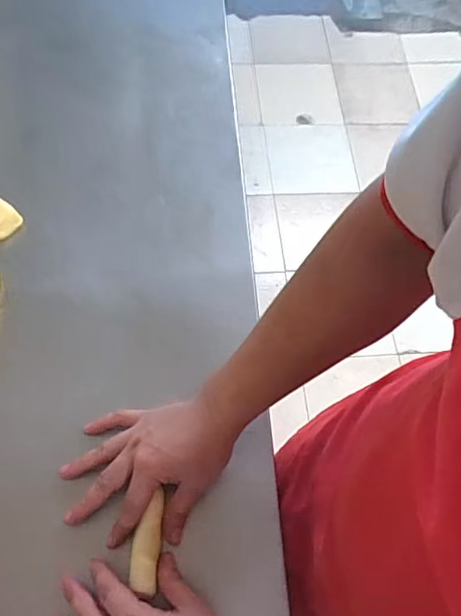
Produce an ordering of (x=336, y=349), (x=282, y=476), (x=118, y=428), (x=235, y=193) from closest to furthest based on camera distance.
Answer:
(x=336, y=349) < (x=118, y=428) < (x=282, y=476) < (x=235, y=193)

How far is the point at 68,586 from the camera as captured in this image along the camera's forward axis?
425 millimetres

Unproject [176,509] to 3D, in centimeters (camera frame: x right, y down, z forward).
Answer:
(-5.1, 19.0, 45.4)

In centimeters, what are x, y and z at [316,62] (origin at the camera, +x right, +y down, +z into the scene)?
(35.0, -99.5, 221.2)

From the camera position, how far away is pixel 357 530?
1.150ft

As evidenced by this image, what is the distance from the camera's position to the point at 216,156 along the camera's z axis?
27.22 inches

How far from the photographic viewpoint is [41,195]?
2.057 feet

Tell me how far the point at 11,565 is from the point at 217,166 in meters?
0.524

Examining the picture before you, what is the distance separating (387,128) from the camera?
2004 mm

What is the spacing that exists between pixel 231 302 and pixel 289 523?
0.256 m

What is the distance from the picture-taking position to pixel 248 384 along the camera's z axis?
0.429 meters

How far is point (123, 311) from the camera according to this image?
1.875ft

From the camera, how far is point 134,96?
2.346 ft

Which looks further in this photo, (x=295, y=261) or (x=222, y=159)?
(x=295, y=261)

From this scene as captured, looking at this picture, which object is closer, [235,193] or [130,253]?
[130,253]

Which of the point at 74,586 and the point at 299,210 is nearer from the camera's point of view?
the point at 74,586

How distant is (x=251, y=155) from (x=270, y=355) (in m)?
1.589

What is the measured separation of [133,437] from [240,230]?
303 mm

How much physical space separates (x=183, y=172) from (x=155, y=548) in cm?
45.7

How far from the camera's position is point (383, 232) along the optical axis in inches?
13.53

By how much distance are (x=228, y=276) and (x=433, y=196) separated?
34.1 centimetres

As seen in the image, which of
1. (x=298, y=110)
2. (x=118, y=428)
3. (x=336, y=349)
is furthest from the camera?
(x=298, y=110)

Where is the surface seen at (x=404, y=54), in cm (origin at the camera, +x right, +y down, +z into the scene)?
(73.1, -105.4, 227.3)
